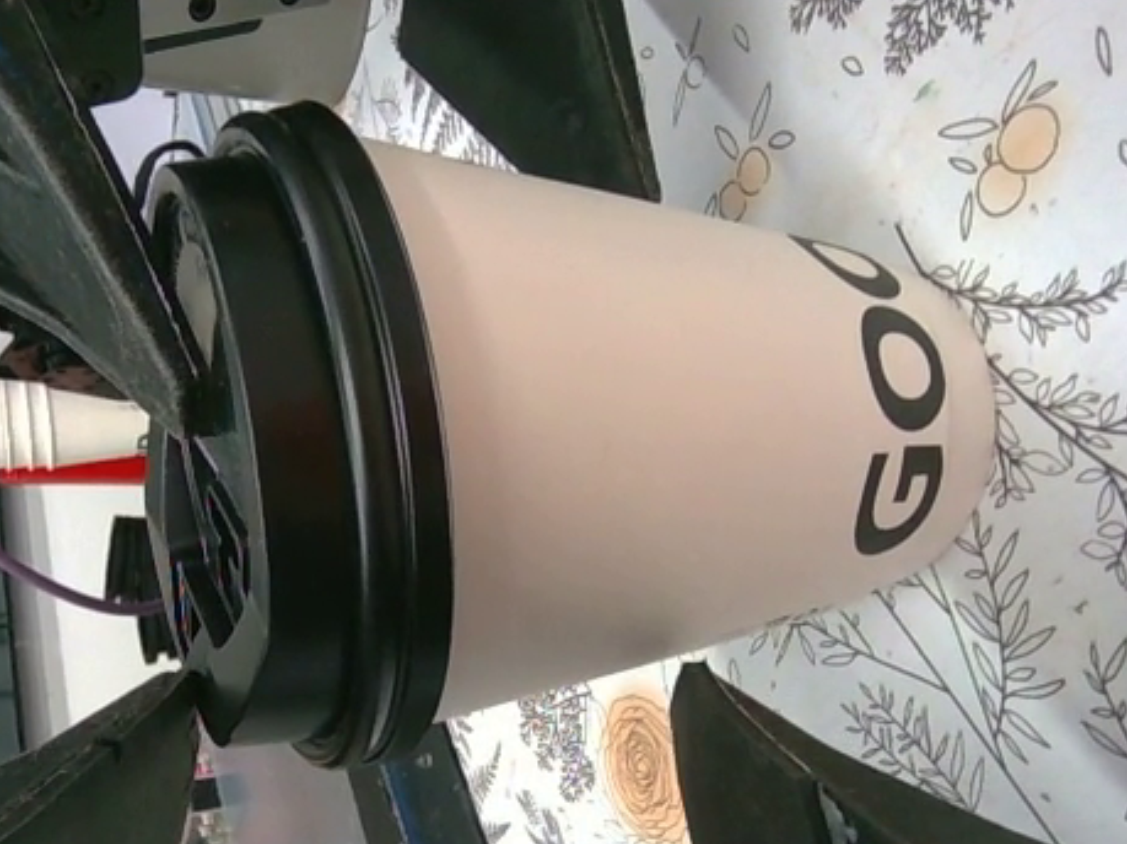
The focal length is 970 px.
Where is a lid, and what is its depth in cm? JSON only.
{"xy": [298, 514], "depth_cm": 9.9}
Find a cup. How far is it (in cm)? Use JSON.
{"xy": [551, 435], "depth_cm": 10.9}
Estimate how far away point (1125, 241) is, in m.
0.135
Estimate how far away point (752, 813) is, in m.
0.113
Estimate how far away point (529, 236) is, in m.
0.114
